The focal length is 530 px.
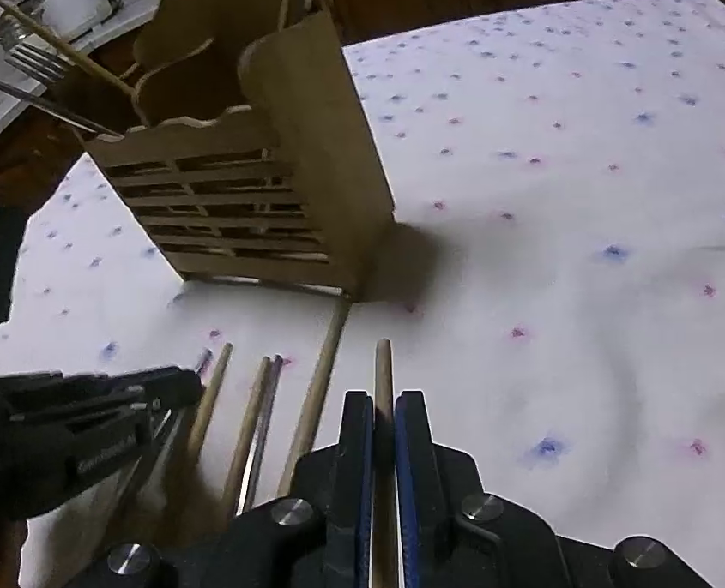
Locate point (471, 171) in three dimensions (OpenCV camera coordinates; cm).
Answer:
(6.7, -7.5, 31.4)

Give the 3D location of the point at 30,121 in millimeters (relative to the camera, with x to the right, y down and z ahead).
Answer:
(-862, -434, 1118)

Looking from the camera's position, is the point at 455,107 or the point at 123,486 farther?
the point at 455,107

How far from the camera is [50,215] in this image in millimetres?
514

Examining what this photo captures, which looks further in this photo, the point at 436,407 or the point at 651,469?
the point at 436,407

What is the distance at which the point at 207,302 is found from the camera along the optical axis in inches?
12.36

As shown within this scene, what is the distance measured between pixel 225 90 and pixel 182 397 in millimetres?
159

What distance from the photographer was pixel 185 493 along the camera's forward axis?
0.734ft

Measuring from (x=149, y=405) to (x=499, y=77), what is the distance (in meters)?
0.34

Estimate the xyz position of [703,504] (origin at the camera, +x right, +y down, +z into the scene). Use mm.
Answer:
(117, 75, 145)

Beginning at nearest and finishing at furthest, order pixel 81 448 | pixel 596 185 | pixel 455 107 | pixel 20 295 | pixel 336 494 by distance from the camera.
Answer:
pixel 336 494, pixel 81 448, pixel 596 185, pixel 455 107, pixel 20 295

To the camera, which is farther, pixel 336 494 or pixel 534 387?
pixel 534 387

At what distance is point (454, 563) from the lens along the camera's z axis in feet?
0.23

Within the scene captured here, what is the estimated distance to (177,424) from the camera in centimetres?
25.4

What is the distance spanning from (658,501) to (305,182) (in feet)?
0.62

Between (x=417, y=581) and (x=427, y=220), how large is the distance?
0.24 metres

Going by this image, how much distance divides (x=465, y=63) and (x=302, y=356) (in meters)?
0.31

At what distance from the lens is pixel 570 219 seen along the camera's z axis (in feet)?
0.84

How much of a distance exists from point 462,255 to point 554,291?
56 mm

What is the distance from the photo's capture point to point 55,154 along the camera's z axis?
120.2 centimetres

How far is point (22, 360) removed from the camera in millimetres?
342

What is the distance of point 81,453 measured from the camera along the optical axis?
15.3 centimetres

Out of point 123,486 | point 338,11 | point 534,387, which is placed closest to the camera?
point 534,387
